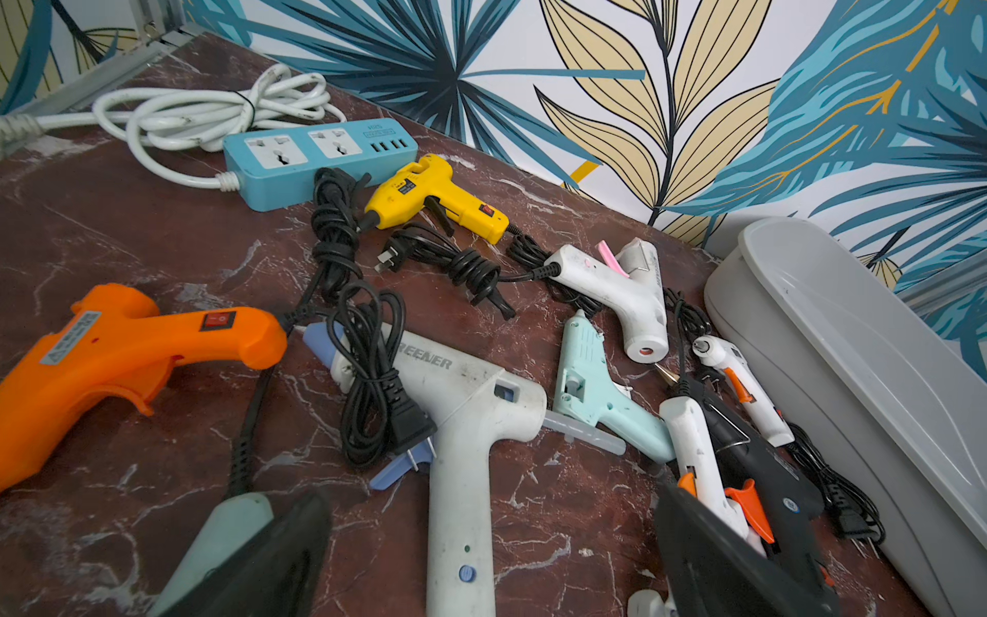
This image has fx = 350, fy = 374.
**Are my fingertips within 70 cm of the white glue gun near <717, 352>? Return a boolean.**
true

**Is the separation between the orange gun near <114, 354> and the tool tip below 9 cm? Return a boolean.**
false

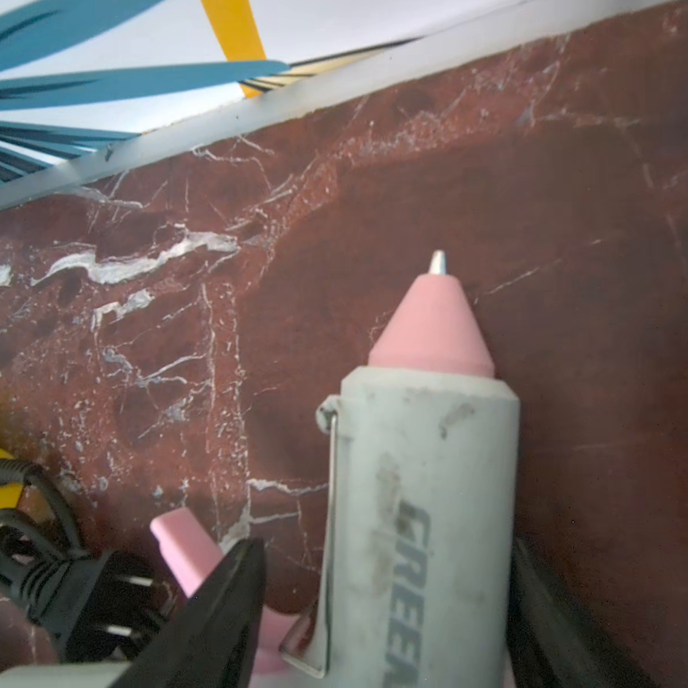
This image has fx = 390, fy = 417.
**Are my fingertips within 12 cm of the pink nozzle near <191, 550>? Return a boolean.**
true

